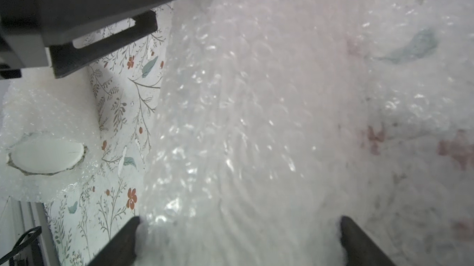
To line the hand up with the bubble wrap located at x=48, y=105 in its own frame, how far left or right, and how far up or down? 21.7cm left and 3.6cm down
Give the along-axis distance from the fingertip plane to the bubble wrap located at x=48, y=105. 16.6cm
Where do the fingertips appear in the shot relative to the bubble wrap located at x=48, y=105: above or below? below
